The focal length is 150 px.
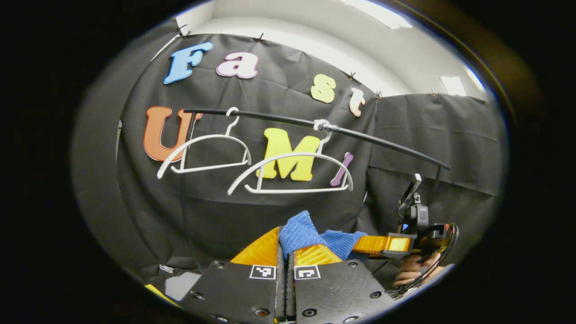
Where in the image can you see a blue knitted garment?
[300,230]

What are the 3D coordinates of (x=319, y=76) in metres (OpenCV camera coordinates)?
(0.191, -0.593, 0.689)

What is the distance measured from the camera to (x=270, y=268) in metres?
0.064

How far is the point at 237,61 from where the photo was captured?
0.508 m

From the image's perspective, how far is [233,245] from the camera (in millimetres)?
739

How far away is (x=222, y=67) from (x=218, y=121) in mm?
325

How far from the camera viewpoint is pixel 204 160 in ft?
1.883

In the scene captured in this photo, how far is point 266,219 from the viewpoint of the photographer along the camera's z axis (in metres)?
0.782

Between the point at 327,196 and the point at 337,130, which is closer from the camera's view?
the point at 337,130

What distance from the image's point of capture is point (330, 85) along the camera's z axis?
730mm

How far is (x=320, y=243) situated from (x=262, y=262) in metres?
0.051

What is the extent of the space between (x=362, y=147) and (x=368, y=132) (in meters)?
0.133

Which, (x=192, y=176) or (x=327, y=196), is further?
(x=327, y=196)

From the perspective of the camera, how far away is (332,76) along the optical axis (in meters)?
0.722

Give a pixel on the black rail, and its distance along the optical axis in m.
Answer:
[288, 120], 0.313 m

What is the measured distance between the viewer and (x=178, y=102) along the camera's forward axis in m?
0.458

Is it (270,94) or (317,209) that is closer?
(270,94)

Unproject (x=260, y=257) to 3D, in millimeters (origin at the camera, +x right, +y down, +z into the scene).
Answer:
(-19, 75, 81)

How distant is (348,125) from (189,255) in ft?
5.198
